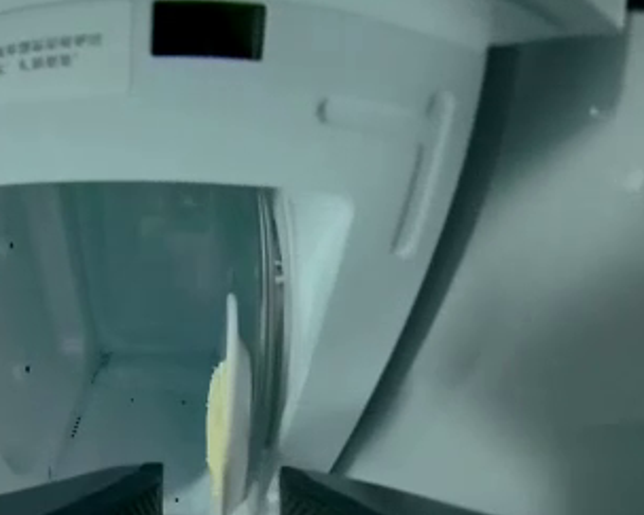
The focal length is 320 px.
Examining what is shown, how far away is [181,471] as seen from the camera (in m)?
0.243

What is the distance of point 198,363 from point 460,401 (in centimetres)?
35.1

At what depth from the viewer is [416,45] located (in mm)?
69

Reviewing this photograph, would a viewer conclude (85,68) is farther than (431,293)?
No

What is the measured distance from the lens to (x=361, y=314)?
9.8cm

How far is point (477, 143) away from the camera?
0.353ft

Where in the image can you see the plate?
[234, 397]

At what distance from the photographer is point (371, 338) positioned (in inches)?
4.08

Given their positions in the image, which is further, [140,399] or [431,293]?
[140,399]

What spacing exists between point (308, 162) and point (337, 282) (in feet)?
0.112

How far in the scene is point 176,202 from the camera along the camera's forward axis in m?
0.309

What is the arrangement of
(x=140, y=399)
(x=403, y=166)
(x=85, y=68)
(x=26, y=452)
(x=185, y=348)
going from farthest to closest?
(x=185, y=348)
(x=140, y=399)
(x=26, y=452)
(x=403, y=166)
(x=85, y=68)

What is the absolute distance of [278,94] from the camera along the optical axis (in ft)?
0.215

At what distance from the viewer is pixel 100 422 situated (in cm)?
25.4

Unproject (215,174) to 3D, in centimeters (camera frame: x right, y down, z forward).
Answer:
(-2.3, -1.9, 6.9)

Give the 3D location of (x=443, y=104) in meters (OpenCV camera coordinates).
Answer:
(0.030, -0.036, 0.078)

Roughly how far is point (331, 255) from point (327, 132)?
0.034 m

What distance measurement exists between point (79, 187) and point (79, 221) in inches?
1.46
